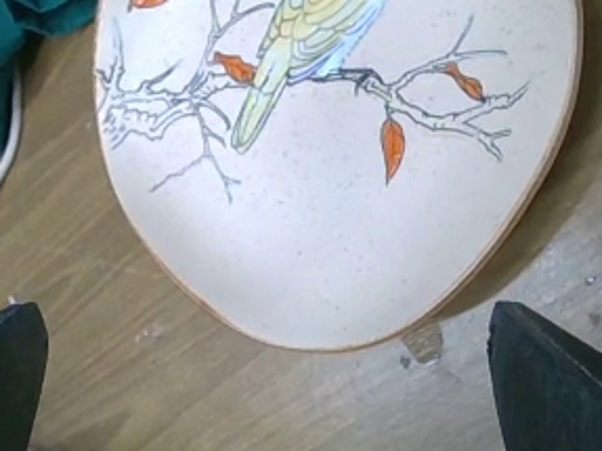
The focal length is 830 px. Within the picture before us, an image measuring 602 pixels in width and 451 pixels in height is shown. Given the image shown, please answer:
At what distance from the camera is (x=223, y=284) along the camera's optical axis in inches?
12.37

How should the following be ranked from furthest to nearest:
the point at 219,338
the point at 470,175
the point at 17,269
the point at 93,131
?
the point at 17,269
the point at 93,131
the point at 219,338
the point at 470,175

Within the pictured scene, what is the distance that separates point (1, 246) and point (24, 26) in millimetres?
126

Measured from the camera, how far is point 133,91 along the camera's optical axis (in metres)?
0.34

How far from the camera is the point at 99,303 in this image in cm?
39.5

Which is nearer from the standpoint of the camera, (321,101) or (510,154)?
(510,154)

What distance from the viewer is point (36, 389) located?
14.7cm

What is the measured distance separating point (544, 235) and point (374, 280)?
0.06 m

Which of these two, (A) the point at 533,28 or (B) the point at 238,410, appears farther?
(B) the point at 238,410

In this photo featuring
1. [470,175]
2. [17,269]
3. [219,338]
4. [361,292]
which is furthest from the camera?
[17,269]

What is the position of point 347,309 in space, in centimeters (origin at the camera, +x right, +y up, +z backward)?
(1.6, -2.9, -28.6)

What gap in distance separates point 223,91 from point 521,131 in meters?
0.13

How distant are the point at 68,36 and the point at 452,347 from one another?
0.776 ft

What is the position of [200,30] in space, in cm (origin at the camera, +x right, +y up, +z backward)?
(-4.0, 7.8, -33.0)

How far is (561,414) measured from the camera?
10.9 cm

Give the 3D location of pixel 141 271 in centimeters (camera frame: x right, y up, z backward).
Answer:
(-7.3, -2.1, -37.6)

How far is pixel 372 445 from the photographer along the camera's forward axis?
310mm

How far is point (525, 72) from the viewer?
246 mm

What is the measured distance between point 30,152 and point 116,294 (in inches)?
3.62

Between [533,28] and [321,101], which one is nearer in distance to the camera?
[533,28]

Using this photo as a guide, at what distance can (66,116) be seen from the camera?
0.40 metres

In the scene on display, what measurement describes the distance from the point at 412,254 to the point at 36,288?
22.9 centimetres

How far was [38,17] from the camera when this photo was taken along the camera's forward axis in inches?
14.76
